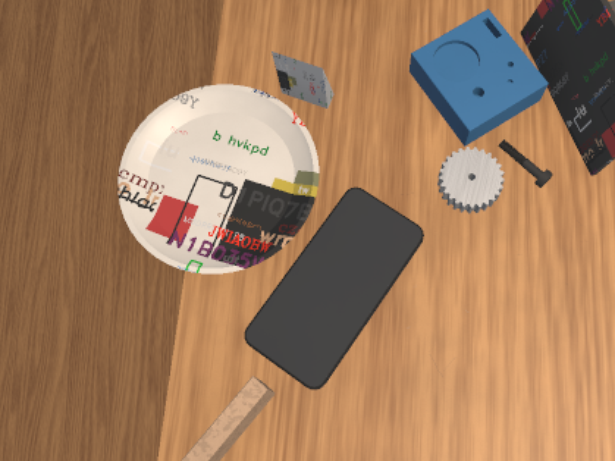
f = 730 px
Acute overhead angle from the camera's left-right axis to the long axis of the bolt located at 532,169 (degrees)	46
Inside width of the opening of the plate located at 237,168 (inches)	6.0
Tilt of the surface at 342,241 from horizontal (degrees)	0
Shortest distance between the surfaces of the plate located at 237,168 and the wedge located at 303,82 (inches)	0.5
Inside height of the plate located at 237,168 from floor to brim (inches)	0.4
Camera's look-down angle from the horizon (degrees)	73
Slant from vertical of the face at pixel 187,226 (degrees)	90
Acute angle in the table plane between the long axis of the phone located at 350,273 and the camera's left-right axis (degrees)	54
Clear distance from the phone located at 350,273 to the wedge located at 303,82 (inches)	3.0
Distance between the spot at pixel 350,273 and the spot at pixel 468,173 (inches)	4.9
